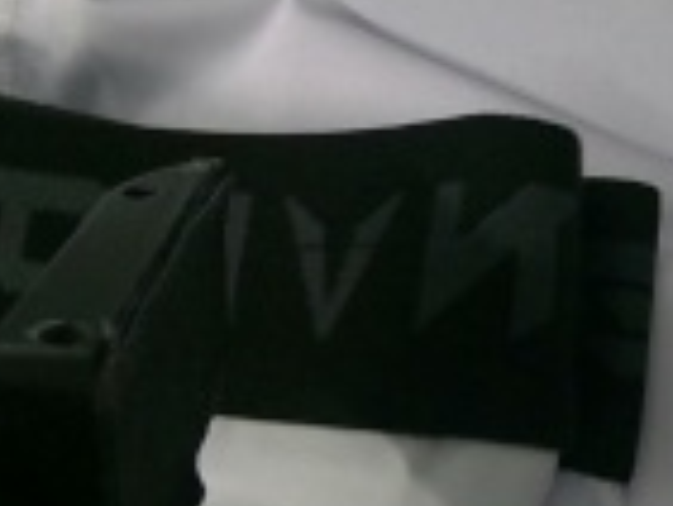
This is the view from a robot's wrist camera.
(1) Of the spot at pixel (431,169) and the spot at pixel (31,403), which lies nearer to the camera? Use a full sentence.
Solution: Comparing the spot at pixel (431,169) with the spot at pixel (31,403), the nearer to the camera is the spot at pixel (31,403).
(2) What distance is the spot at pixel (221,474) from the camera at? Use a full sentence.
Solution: The camera's distance to the spot at pixel (221,474) comes out to 14.0 cm.
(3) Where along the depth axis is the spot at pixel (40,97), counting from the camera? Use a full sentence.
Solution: The scene depth at the spot at pixel (40,97) is 18.1 cm.
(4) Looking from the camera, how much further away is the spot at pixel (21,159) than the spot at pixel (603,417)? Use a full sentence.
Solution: From the camera, the spot at pixel (21,159) is more distant than the spot at pixel (603,417) by 2.1 cm.
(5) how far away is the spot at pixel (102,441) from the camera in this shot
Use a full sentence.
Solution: From where the picture was taken, the spot at pixel (102,441) is about 6.6 cm away.
